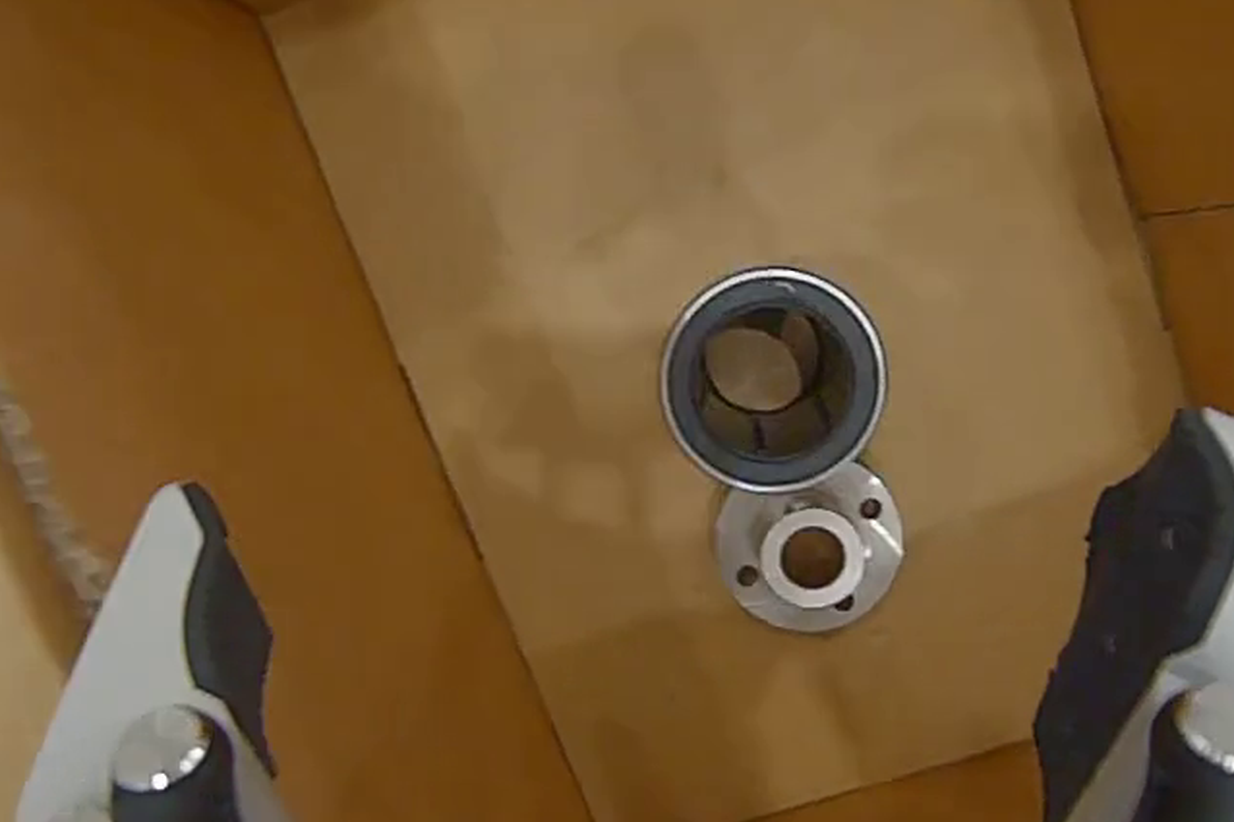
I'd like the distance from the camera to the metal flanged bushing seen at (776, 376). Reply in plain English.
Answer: Looking through the camera, the metal flanged bushing seen at (776, 376) is about 27.0 cm away.
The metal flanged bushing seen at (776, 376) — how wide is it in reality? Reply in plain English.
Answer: The metal flanged bushing seen at (776, 376) has a width of 5.0 cm.
